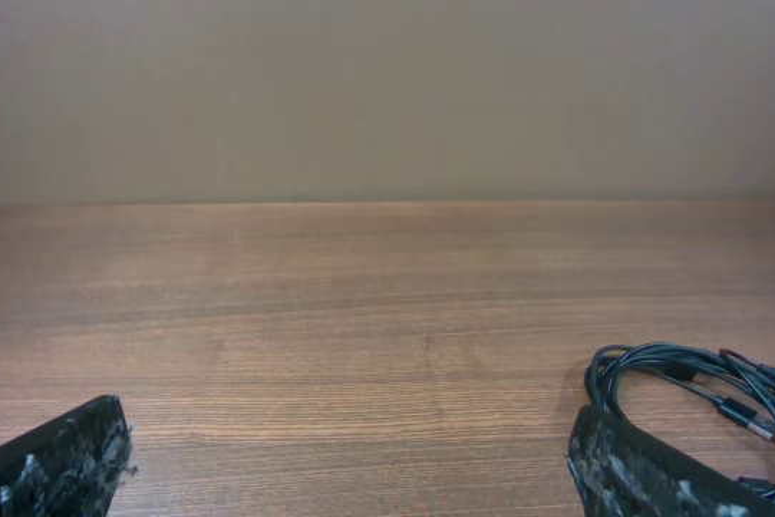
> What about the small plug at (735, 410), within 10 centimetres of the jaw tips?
no
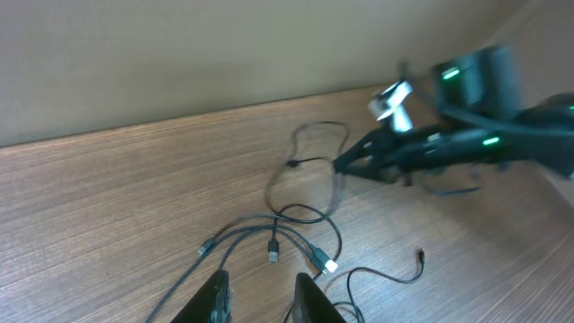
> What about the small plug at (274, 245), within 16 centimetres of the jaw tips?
no
